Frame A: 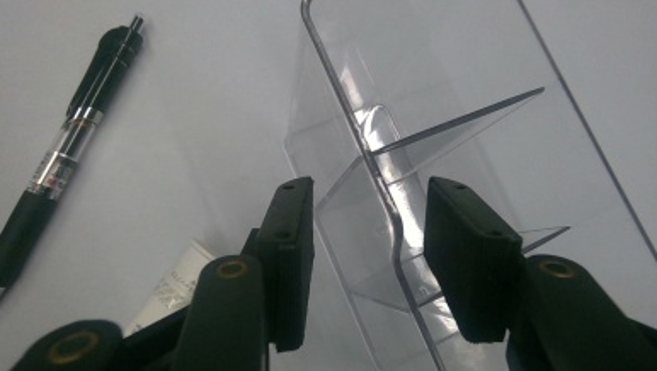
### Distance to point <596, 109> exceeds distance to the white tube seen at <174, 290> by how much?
About 0.089 metres.

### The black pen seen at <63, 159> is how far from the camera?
About 0.160 metres.

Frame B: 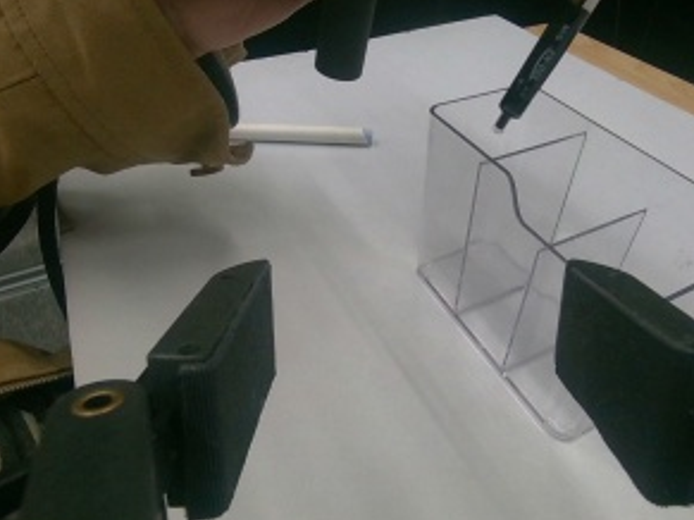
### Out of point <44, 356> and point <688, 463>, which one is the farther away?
Point <44, 356>.

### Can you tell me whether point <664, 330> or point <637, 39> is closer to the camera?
Point <664, 330>.

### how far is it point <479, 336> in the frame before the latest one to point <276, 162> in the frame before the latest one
About 0.131 metres.

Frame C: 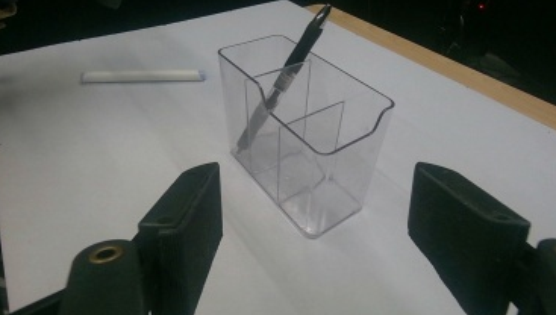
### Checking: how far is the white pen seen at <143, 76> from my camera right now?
About 0.406 metres.

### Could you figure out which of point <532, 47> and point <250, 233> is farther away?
Point <532, 47>.

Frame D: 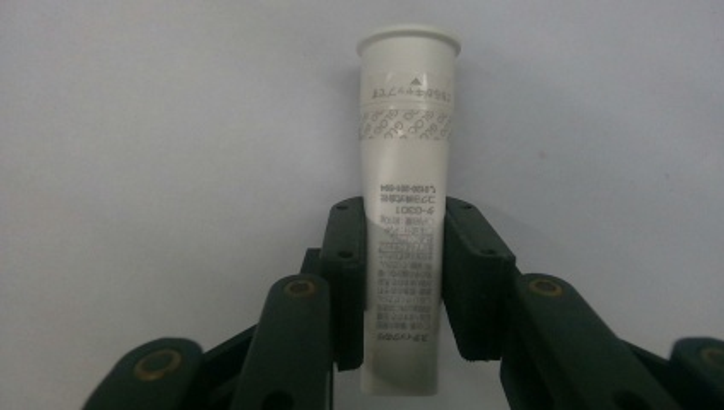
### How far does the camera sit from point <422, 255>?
About 0.075 metres.

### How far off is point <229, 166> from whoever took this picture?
About 0.106 metres.

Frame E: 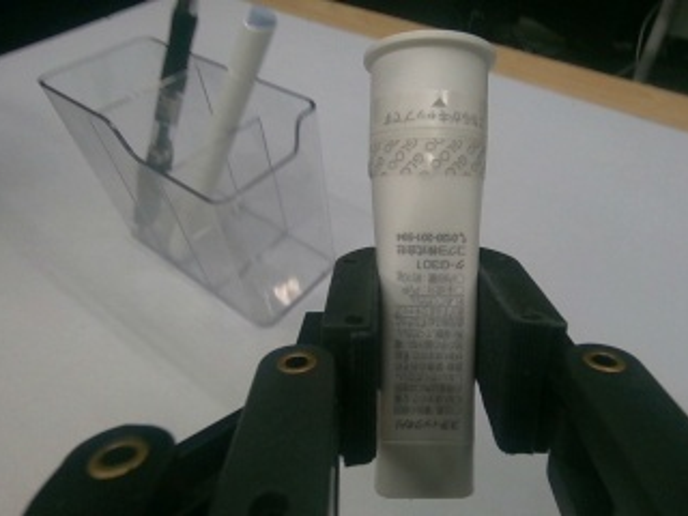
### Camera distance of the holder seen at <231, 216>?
About 0.188 metres.

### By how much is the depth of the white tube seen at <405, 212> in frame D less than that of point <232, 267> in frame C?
0.153 metres.

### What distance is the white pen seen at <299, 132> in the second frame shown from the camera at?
About 0.405 metres.

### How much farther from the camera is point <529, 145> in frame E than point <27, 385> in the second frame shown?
0.056 metres.

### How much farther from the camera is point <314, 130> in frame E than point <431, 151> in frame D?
0.125 metres.

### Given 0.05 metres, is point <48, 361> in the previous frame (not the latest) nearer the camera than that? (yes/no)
No.

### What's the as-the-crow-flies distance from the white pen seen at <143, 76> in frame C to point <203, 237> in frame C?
About 0.376 metres.

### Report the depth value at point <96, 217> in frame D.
About 0.105 metres.

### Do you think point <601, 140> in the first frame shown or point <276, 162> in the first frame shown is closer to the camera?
Point <276, 162> in the first frame shown.

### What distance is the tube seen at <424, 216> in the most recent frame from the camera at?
About 0.075 metres.

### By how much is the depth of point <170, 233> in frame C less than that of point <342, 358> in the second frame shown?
0.192 metres.

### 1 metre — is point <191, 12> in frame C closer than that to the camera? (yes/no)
Yes.

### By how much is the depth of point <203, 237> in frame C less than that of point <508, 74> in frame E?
0.370 metres.

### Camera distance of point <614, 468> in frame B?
About 0.214 metres.

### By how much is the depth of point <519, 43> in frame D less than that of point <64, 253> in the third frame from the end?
0.122 metres.

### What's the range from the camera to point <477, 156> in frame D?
About 0.110 metres.

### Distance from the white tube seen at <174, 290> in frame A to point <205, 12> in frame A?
About 0.142 metres.

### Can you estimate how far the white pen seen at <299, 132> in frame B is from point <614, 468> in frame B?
About 0.307 metres.

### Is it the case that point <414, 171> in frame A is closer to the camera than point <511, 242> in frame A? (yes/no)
No.

